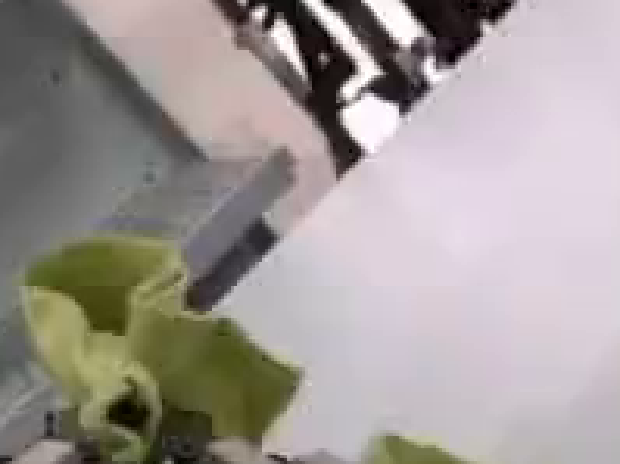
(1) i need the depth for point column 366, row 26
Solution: The camera is 1.28 m from point column 366, row 26.
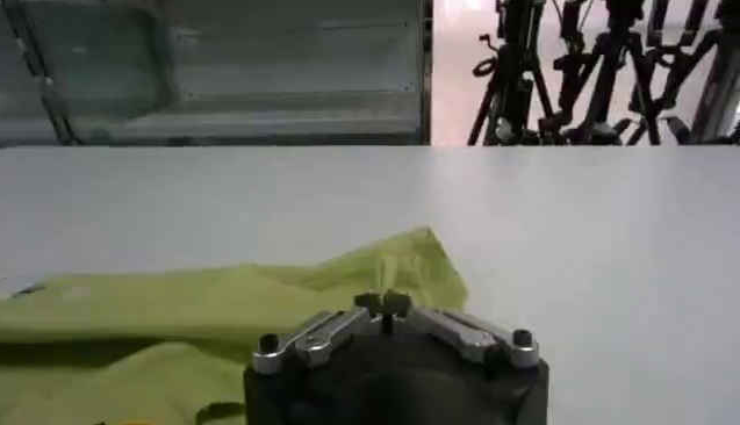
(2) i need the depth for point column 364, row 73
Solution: The camera is 1.31 m from point column 364, row 73.
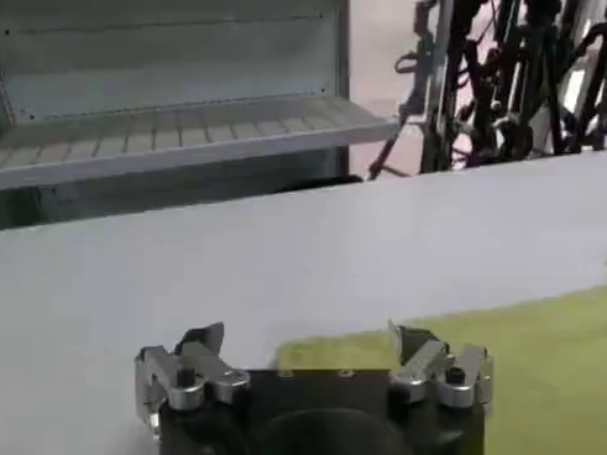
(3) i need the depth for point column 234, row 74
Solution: The camera is 1.12 m from point column 234, row 74.
